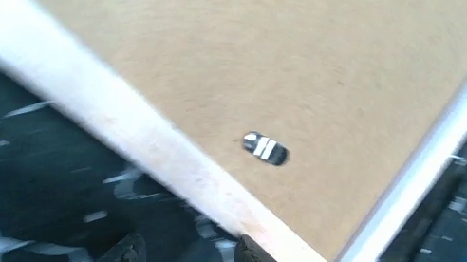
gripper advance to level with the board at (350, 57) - 6.4 cm.
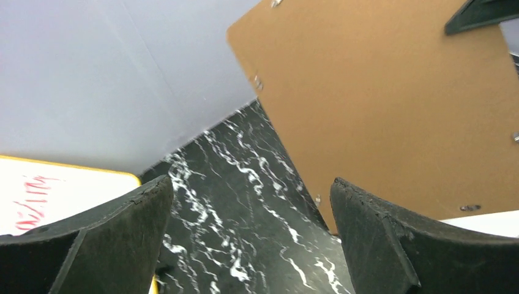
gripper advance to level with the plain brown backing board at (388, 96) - 19.4 cm.
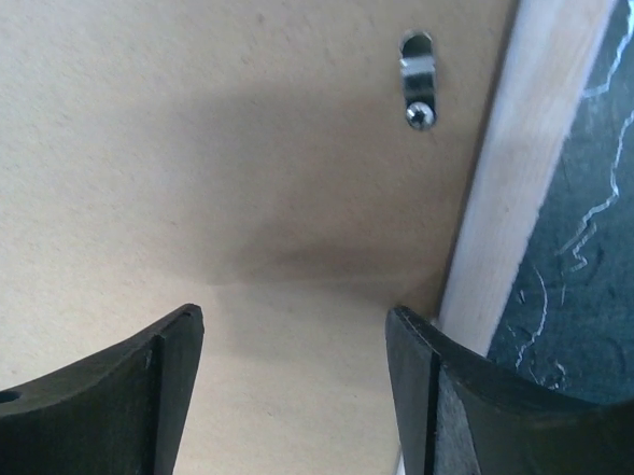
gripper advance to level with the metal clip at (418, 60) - 2.8 cm.
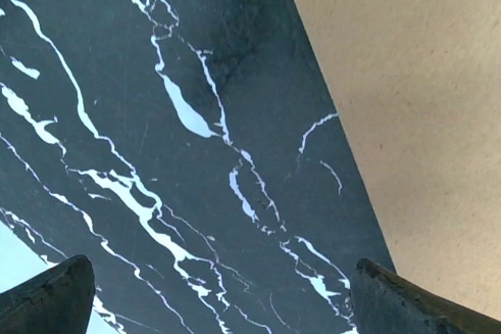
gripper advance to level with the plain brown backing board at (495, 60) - 2.1 cm.
